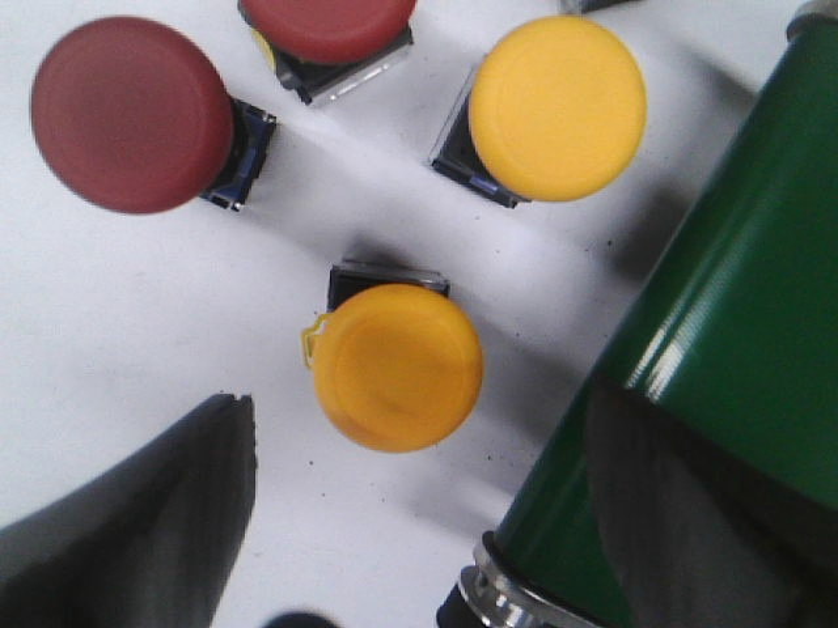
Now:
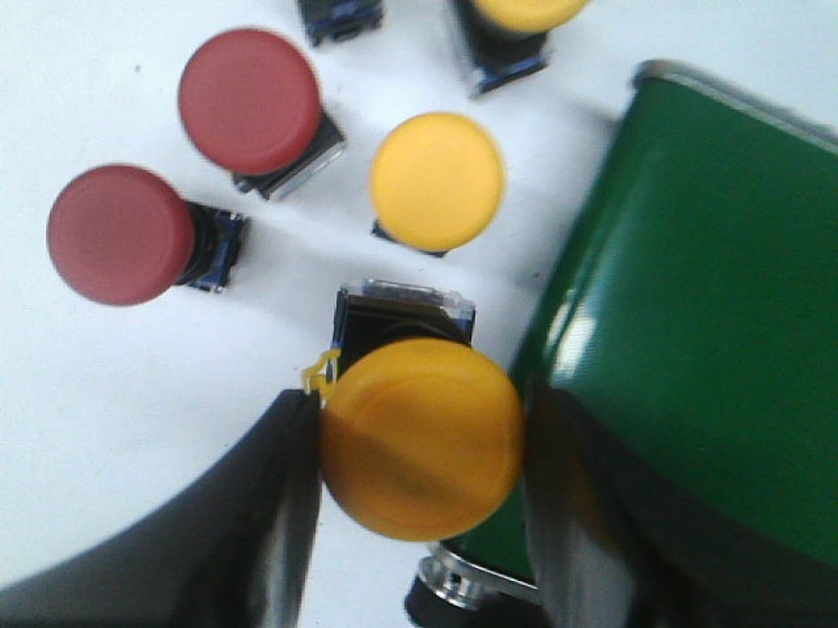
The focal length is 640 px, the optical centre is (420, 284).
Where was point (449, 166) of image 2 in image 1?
[579, 93]
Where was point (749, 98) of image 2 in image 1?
out of view
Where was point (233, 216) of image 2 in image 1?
[265, 117]
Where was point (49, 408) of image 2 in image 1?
[9, 319]
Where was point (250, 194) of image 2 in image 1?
[290, 92]
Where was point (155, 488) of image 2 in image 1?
[128, 427]
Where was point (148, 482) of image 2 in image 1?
[121, 419]
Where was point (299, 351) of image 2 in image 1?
[319, 292]
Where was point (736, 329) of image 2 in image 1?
out of view
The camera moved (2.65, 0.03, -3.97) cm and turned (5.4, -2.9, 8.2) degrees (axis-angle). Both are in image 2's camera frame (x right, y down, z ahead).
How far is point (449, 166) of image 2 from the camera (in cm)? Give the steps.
Same point in image 1: (579, 93)
Lens distortion: small
Without the rotation = (579, 93) rotated by (-5.4, 2.9, -8.2) degrees = (585, 132)
Disparity in x = 585 - 449 = 136 px
Pixels from centre = 585 - 420 = 165 px
Depth = (focal length * move right - pixels from centre * move ahead) / disparity = (640 * 2.65 - 165 * (-3.97)) / 136 = (1696 - (-655.05)) / 136 = 2351.05 / 136 = 17.3 cm
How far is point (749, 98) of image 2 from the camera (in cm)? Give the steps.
Same point in image 1: out of view, so can't triangulate
Depth: about 18.1 cm
